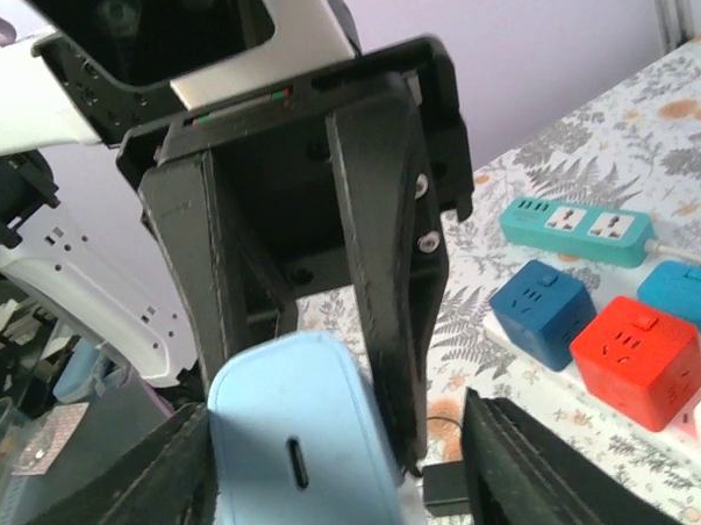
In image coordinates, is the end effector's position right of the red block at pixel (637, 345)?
No
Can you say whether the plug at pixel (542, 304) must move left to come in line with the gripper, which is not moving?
Yes
